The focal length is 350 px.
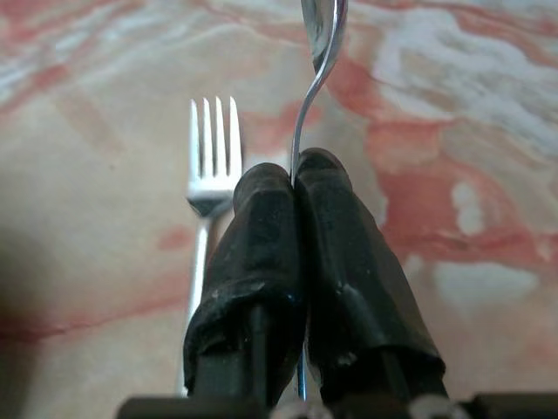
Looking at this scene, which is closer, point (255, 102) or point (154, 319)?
point (154, 319)

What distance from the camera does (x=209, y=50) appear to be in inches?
8.73

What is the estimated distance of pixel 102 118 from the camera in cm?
19.7

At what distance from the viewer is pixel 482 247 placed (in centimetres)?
13.6

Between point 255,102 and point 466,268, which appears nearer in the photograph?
point 466,268

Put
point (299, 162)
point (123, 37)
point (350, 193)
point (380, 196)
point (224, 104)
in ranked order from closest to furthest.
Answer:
point (350, 193) < point (299, 162) < point (380, 196) < point (224, 104) < point (123, 37)

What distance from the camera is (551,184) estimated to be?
147 mm

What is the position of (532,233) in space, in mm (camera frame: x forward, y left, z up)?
(137, -100, -10)

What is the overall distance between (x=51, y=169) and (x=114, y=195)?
4.5 cm

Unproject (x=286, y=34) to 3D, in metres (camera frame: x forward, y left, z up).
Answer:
(0.221, -0.006, 0.110)

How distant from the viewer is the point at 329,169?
9.2 centimetres

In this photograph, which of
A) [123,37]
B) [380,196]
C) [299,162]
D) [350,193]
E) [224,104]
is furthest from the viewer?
[123,37]

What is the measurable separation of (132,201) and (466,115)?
0.545ft

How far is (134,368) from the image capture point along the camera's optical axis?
12.0 centimetres

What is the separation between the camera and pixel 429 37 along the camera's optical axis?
0.679 feet

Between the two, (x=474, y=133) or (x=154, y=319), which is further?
(x=474, y=133)

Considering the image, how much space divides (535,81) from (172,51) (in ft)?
0.692

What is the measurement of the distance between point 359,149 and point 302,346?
0.379 ft

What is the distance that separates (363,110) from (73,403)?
17.3cm

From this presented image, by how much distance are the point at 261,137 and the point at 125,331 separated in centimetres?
10.3

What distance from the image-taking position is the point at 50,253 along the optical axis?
14.9cm

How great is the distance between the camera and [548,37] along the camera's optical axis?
0.198 meters

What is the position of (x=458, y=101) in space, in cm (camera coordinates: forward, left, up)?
(17.7, -9.2, 5.4)
